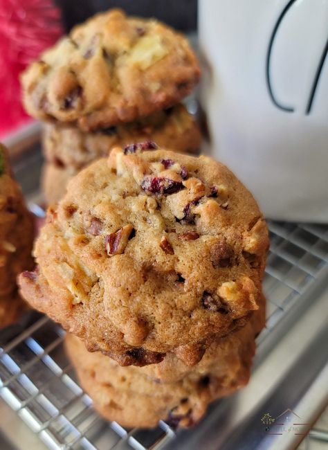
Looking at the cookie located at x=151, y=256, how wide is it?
I'd estimate 6.8 centimetres.
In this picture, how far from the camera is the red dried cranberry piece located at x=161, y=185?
The camera is 21.2 centimetres from the red dried cranberry piece located at x=161, y=185.
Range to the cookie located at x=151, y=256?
20.2 centimetres, roughly.
